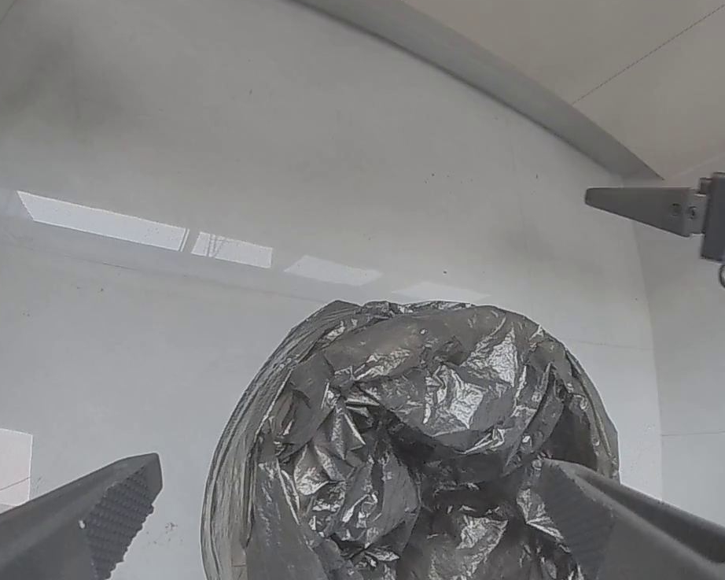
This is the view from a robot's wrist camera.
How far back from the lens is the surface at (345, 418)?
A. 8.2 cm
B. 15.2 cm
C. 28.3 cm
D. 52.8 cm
B
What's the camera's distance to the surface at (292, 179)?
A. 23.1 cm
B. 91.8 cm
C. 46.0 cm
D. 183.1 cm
C
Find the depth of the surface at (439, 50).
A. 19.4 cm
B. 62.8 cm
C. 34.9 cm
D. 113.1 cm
B
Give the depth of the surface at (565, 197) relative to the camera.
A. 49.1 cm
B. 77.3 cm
B
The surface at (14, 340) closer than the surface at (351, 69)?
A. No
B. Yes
B
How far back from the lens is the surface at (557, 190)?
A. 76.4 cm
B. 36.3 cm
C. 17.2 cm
A
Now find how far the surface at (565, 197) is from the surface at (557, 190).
2.6 cm
